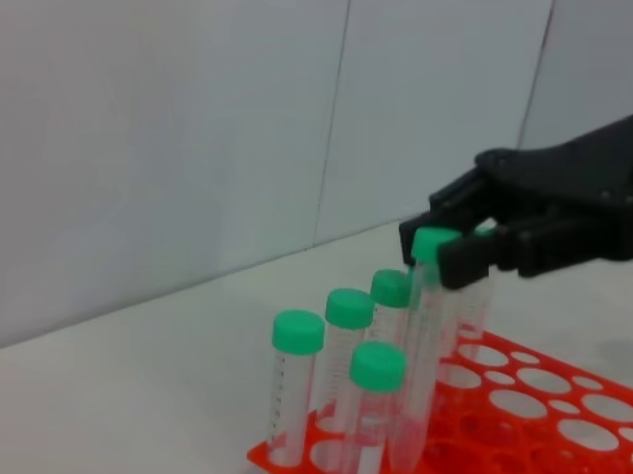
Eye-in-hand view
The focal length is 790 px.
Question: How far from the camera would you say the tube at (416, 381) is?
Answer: 33.0 cm from the camera.

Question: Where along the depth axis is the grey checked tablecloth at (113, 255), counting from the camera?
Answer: I'd need a view that shows the grey checked tablecloth, and this one doesn't.

